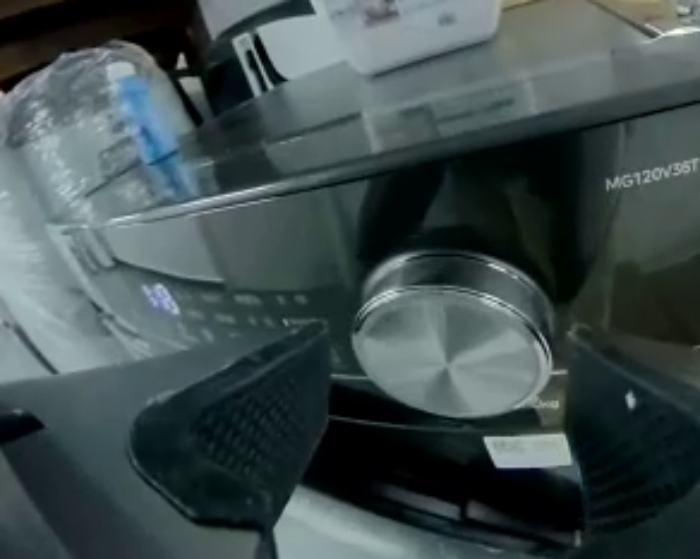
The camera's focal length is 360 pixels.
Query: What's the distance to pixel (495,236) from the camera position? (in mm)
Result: Somewhere near 95mm.
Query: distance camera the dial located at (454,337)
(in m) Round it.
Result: The dial located at (454,337) sits about 0.11m away.
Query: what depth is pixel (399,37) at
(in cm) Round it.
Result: Around 22cm.
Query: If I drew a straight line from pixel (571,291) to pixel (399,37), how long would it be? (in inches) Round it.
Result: Just about 8in.
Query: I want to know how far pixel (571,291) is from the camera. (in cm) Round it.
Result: That's 10cm.
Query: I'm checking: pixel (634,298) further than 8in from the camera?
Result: No
